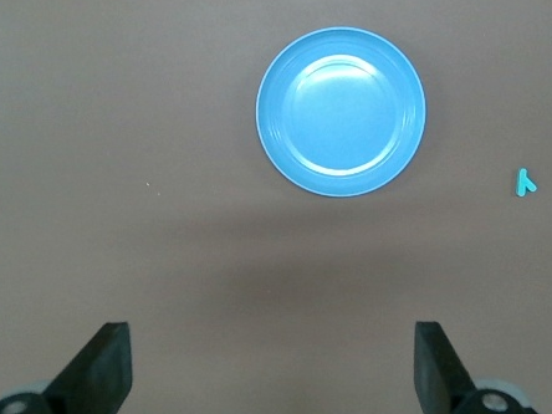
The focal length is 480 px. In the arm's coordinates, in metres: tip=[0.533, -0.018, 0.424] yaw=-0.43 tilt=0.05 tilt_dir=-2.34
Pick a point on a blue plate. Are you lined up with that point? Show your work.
Blue plate: at (341, 98)
Going straight down, the gripper lands at: (302, 155)
Error right in the picture ≈ 0.048 m
Error up in the picture ≈ 0.067 m
Picture right, in the arm's axes = (cos(yaw), sin(yaw)) = (cos(-0.43), sin(-0.43)) = (0.909, -0.417)
Picture up, in the arm's axes = (-sin(yaw), cos(yaw)) = (0.417, 0.909)
Move = error right × picture right + error up × picture up = 0.048 × (0.909, -0.417) + 0.067 × (0.417, 0.909) = (0.072, 0.041) m
Target = tip + move = (0.533, -0.018) + (0.072, 0.041) = (0.605, 0.023) m
Distance to move = √(0.072² + 0.041²) = 0.083 m
Lined up (within 0.02 m)? 0.083 ≥ 0.02, so no
